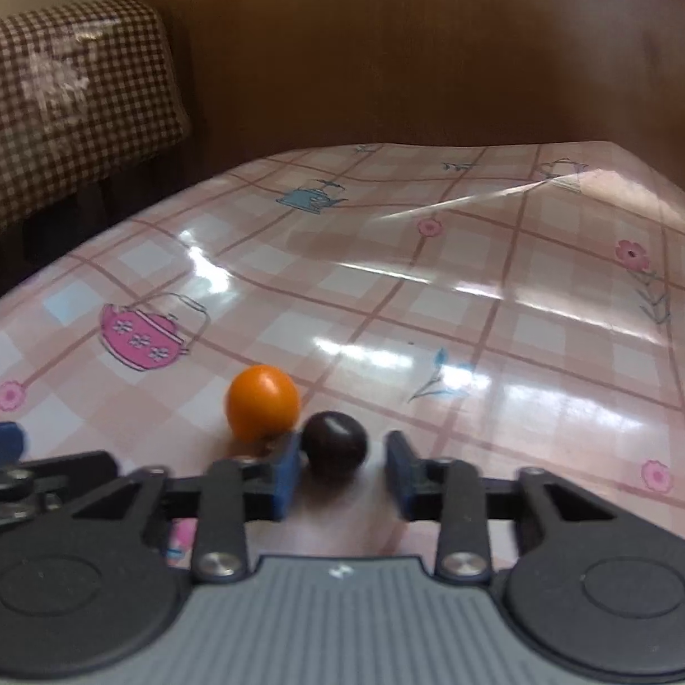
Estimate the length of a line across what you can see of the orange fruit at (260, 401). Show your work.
True size ≈ 2.7 cm
Opposite edges: (226, 415), (296, 388)
Apparent size = √((296 - 226)² + (415 - 388)²) = 75 px
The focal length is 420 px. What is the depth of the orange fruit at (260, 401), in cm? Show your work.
Distance from the camera = focal length × true size / apparent size = 420 × 2.7 / 75 = 15.1 cm
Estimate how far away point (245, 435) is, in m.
0.14
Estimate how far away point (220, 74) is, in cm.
79.1
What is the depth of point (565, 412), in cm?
16.3
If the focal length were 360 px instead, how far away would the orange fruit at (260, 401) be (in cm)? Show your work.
Distance from the camera = focal length × true size / apparent size = 360 × 2.7 / 75 = 13.0 cm
